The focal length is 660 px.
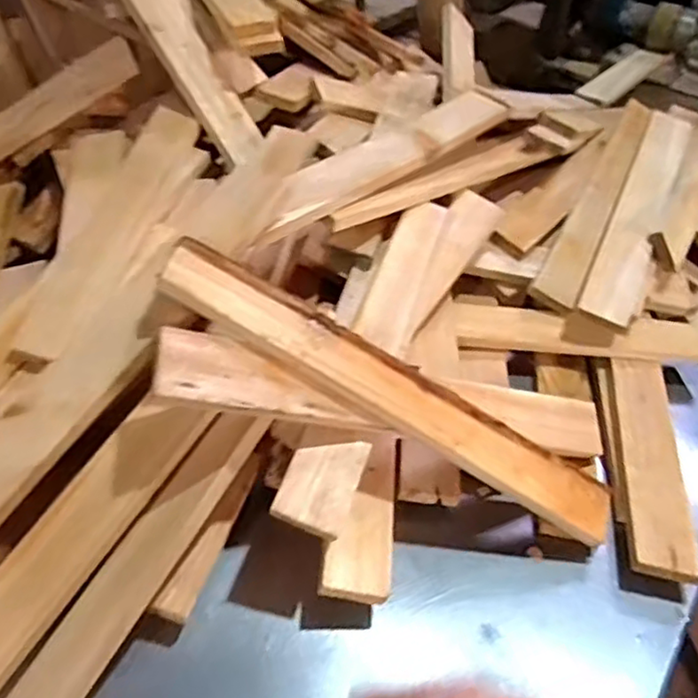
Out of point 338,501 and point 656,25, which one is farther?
point 656,25

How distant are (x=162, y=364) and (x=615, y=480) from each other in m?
0.560

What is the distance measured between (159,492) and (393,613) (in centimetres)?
26.8

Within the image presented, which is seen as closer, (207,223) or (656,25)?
(207,223)

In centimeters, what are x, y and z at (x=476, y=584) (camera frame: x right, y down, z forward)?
(13.7, 25.4, 71.0)

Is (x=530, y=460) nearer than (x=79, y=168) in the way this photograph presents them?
Yes

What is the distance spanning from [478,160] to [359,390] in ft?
2.006

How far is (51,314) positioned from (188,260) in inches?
9.83

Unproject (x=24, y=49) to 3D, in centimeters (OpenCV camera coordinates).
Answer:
(-56.3, -51.9, 114.3)

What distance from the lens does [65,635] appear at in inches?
23.38

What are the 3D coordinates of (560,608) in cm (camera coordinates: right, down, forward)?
(22.3, 27.5, 69.9)

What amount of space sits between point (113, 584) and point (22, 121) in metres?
0.701

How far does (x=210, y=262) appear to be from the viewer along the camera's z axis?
2.089 feet

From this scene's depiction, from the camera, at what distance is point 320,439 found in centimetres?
66.7

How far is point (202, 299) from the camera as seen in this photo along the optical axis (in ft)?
1.982

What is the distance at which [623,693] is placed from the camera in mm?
645

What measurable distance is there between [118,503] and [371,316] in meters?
0.344

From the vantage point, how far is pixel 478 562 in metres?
0.733

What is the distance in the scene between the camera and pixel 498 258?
3.336 ft

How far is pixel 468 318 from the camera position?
93.2cm

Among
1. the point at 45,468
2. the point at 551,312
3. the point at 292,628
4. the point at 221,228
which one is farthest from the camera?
the point at 551,312

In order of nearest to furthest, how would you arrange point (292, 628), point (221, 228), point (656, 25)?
point (292, 628), point (221, 228), point (656, 25)

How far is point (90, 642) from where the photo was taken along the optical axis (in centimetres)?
58.9
